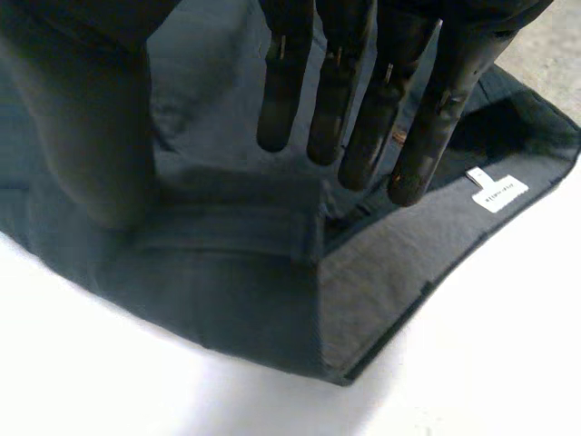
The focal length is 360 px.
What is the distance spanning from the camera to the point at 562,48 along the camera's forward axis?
488 mm

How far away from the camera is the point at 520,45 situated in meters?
0.521

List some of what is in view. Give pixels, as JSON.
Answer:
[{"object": "grey waistband", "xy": [391, 263]}, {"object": "shorts", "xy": [227, 282]}]

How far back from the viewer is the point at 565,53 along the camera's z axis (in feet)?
1.599
